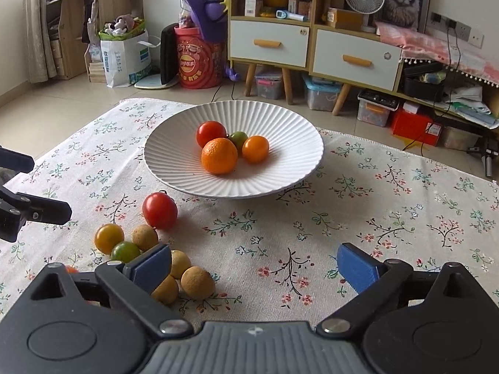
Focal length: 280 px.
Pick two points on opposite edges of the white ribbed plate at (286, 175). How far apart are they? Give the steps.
Actual size ≈ 20.1 cm
Opposite edges: (144, 149), (323, 149)
Size in pixels = 323 - 144 = 179 px
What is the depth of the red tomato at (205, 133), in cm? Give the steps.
Actual size ≈ 3.6 cm
Opposite edges: (196, 138), (223, 126)
Size in pixels = sqrt((223 - 196)^2 + (138 - 126)^2) = 30 px
Distance from the camera = focal length * actual size / size in pixels = 280 * 3.6 / 30 = 33.6 cm
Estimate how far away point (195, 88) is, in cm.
136.2
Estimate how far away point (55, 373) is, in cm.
3.3
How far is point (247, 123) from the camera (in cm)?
37.3
